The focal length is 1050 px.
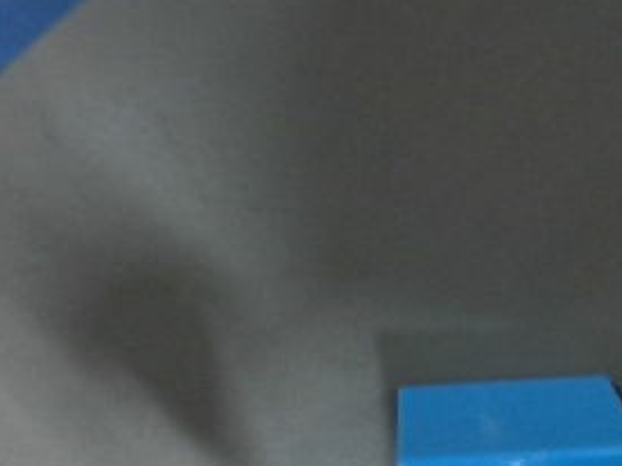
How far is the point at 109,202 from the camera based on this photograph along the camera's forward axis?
0.566 feet

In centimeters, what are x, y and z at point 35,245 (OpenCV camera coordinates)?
(-4.3, 0.2, 17.5)

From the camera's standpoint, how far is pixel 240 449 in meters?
0.18

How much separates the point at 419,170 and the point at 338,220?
1.5 cm

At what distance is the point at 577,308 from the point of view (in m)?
0.17

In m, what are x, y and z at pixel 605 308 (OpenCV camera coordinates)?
(0.048, 0.013, 0.168)

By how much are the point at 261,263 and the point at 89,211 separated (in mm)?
28

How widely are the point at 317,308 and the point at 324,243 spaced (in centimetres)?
1.1

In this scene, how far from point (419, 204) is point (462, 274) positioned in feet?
0.04

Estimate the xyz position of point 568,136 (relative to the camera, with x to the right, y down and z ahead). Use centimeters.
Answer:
(4.1, -1.5, 16.2)

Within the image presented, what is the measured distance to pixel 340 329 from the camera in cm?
17.4

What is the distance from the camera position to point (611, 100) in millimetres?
160

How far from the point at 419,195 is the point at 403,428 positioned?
0.121 feet

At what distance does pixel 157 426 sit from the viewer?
18.1 cm

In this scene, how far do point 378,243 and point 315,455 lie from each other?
0.127ft

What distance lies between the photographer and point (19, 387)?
182mm

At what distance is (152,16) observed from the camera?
16.5 centimetres

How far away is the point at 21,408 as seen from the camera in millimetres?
183
